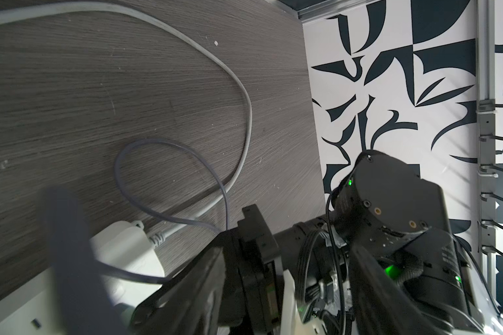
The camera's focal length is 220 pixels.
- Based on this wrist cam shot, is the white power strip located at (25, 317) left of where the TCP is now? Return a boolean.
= True
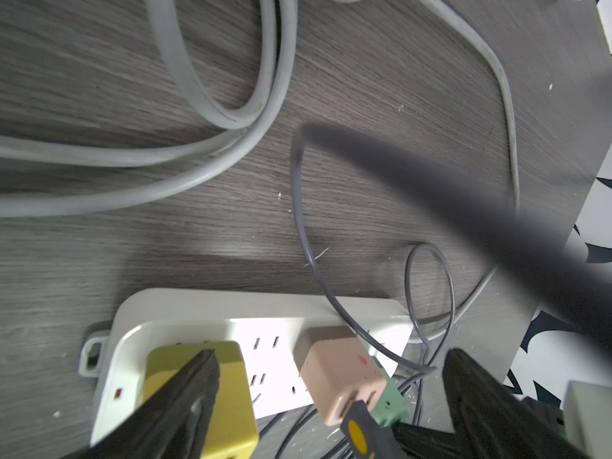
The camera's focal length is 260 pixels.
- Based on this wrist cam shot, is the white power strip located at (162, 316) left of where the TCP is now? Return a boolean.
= True
